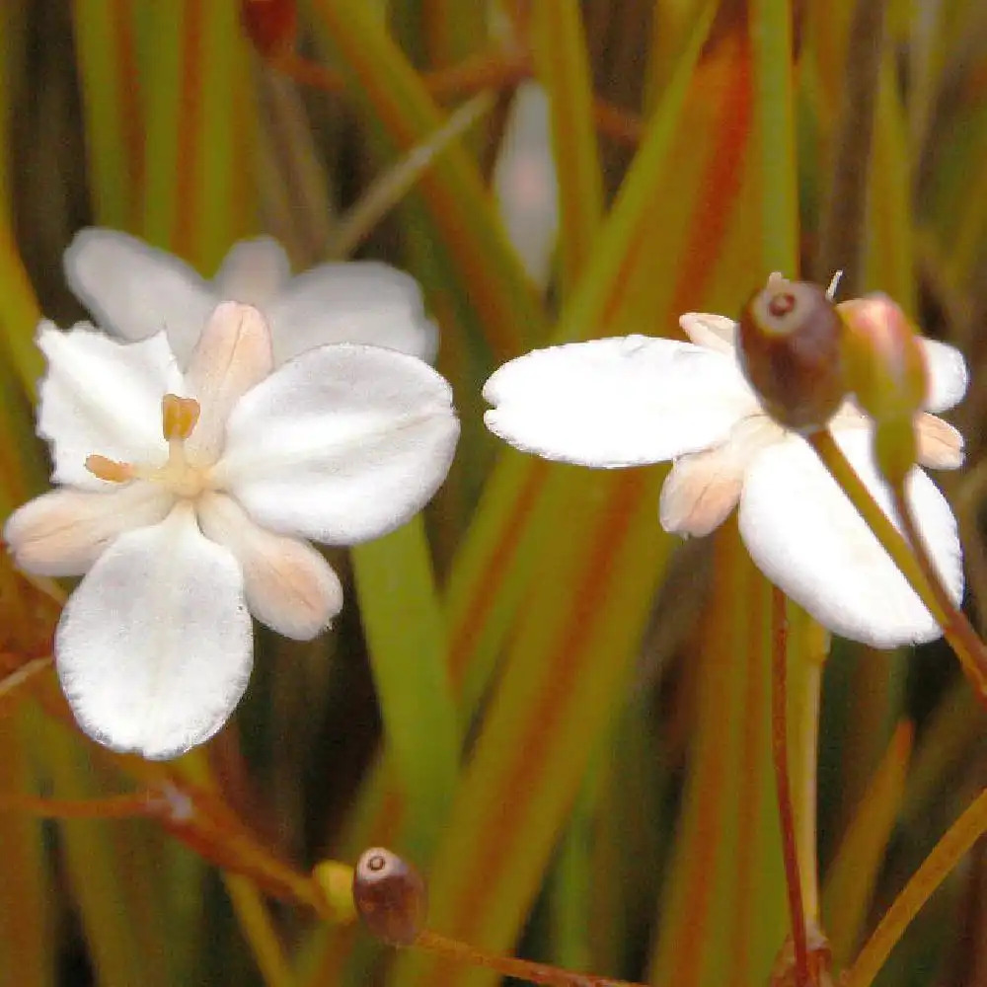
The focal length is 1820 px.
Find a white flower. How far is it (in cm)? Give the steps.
Pixel: (740, 463)
Edges: (515, 360), (961, 569)
Apparent size = √((961 - 515)² + (569 - 360)²) = 493 px
Actual size ≈ 2.6 cm
Distance from the camera = focal length · actual size / apparent size = 1820 · 2.6 / 493 = 9.6 cm
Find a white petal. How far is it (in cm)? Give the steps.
Pixel: (616, 401)
Edges: (493, 405), (752, 397)
Apparent size = √((752 - 493)² + (405 - 397)²) = 259 px
Actual size ≈ 1.4 cm
Distance from the camera = focal length · actual size / apparent size = 1820 · 1.4 / 259 = 9.8 cm
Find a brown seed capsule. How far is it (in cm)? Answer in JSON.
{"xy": [793, 352], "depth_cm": 8.0}
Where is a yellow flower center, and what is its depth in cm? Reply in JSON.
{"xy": [177, 454], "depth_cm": 10.4}
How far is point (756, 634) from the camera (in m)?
0.121
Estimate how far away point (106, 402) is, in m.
0.107
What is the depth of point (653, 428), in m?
0.096
